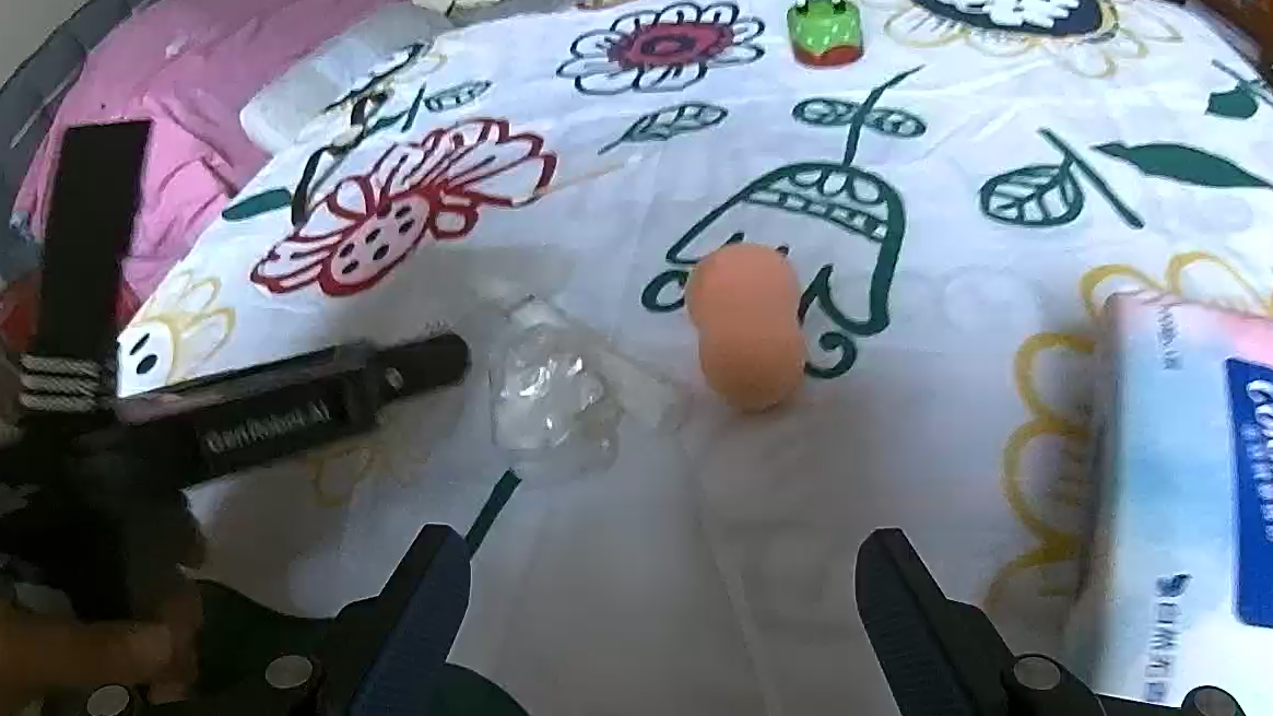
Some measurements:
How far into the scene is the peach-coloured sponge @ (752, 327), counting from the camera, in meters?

0.205 meters

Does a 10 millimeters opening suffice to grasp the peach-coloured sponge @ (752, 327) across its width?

nope

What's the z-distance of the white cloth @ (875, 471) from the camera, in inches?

7.6 inches

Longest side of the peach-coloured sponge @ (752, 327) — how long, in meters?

0.055 meters

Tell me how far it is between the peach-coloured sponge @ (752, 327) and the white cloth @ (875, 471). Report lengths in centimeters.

5.8 centimeters

